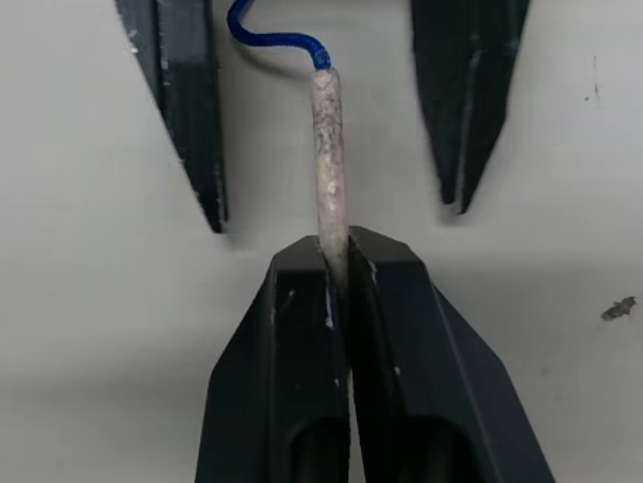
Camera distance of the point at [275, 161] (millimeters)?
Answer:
111 millimeters
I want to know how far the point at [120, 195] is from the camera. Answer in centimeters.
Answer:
10.8 centimeters
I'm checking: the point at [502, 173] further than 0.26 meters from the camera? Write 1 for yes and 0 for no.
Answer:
0
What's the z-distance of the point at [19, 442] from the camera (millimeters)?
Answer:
98 millimeters
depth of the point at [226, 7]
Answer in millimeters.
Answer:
117 millimeters
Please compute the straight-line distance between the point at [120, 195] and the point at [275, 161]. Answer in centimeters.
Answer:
3.2 centimeters
